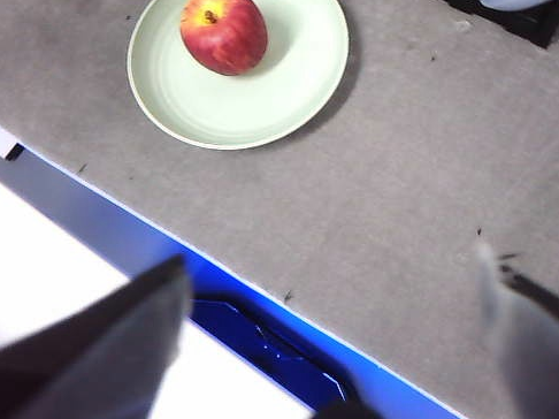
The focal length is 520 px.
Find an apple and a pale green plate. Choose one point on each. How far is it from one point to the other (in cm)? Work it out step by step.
Apple: at (221, 23), depth: about 42.5 cm
Pale green plate: at (206, 107), depth: about 47.3 cm
Offset across the image: about 6.8 cm
Depth offset = 47.3 - 42.5 = 4.8 cm
Total distance = sqrt(offset across the image^2 + depth offset^2) = sqrt(6.8^2 + 4.8^2) = 8.3 cm
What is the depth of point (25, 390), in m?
0.07
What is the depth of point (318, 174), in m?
0.45
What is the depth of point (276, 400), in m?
0.41
